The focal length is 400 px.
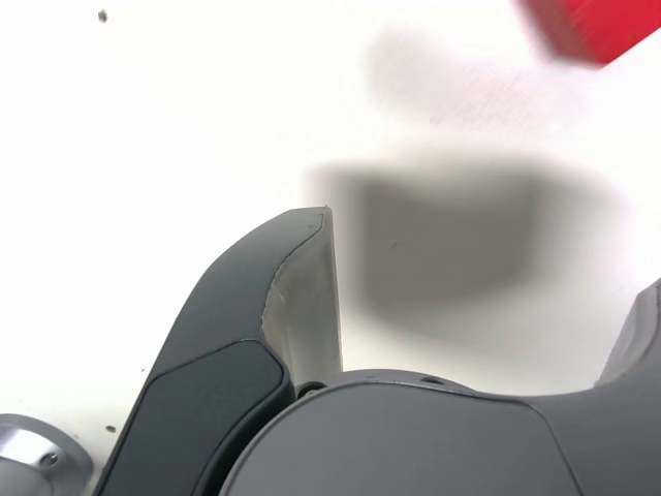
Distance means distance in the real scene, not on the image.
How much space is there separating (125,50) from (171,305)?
0.480 ft

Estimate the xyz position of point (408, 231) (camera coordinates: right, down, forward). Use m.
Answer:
(0.042, -0.009, 0.208)

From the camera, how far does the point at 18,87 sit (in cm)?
19.8

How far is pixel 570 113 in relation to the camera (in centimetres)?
17.0

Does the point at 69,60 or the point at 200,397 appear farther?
the point at 69,60

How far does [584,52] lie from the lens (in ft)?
0.418

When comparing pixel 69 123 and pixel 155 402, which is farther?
pixel 69 123

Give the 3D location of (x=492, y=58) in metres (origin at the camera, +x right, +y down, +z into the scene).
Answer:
(0.068, -0.078, 0.164)

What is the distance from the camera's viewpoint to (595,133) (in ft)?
0.566

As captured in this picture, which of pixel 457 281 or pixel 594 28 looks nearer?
pixel 594 28

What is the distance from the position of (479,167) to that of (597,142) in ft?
0.162

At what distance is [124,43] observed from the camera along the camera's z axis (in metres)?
0.181

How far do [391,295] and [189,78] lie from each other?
0.151 meters

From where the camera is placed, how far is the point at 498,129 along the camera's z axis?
177 mm

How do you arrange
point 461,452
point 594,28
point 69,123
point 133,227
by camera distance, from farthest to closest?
point 133,227 > point 69,123 > point 594,28 > point 461,452

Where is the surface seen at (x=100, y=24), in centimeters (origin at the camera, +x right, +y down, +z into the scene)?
(-10.1, -10.0, 17.9)

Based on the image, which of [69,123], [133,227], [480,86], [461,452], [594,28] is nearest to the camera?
[461,452]

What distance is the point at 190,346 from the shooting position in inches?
2.97

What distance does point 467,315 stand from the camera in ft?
0.748

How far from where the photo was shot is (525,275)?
0.211m

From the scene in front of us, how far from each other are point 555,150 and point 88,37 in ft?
0.712

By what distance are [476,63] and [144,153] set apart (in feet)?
0.537

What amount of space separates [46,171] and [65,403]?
20.7 cm
